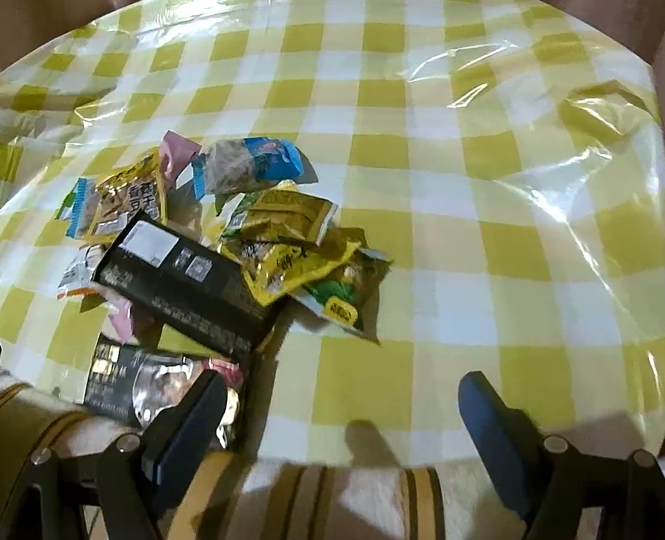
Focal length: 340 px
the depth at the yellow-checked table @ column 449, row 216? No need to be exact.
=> about 10 inches
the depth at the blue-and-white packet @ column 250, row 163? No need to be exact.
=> about 10 inches
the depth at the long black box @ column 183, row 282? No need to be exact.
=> about 8 inches
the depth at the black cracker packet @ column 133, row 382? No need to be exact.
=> about 7 inches
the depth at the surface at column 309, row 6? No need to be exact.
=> about 15 inches
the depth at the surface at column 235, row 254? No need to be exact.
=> about 8 inches
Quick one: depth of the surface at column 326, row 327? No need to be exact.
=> about 8 inches
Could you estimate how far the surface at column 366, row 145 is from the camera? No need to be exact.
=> about 12 inches
